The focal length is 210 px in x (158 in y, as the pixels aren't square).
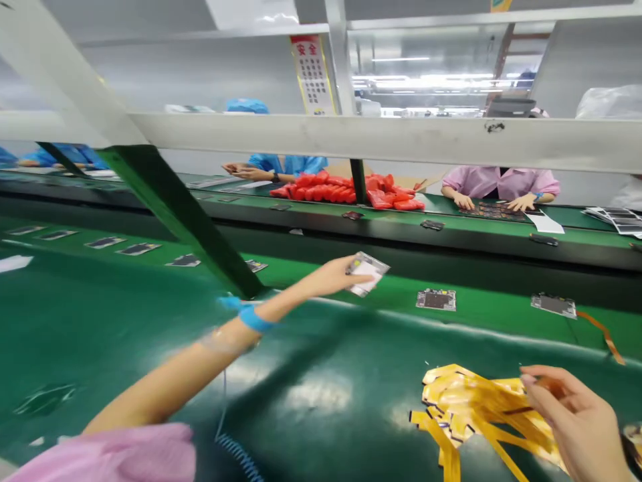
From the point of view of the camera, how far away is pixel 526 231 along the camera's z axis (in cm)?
57.8

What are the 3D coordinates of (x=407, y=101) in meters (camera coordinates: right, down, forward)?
(0.712, -1.625, 1.674)

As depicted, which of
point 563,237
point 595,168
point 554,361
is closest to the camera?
point 595,168

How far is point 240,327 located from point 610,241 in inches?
44.24

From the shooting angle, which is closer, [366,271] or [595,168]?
[595,168]

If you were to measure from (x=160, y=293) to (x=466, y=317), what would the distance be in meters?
0.805

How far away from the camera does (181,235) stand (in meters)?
0.468

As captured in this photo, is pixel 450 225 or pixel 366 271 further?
pixel 450 225

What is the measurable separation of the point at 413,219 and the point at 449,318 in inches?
21.77

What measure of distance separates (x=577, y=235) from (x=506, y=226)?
10.65 inches

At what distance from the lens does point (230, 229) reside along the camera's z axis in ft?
3.256

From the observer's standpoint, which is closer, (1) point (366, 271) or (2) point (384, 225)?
(1) point (366, 271)

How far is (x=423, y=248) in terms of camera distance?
63.7 centimetres

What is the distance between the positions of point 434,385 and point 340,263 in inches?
12.24

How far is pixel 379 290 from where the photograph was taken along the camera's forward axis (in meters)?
0.524

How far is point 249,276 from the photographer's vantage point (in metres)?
0.556

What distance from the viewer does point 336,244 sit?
2.539 ft

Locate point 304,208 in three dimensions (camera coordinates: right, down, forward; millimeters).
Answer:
(-67, -208, 1109)

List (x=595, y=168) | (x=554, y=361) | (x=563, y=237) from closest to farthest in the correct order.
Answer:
(x=595, y=168) → (x=554, y=361) → (x=563, y=237)

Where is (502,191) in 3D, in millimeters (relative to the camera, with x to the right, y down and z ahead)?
(912, -349, 837)

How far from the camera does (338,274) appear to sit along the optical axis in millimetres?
390

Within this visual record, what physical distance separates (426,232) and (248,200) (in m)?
0.972

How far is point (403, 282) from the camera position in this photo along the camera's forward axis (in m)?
0.520
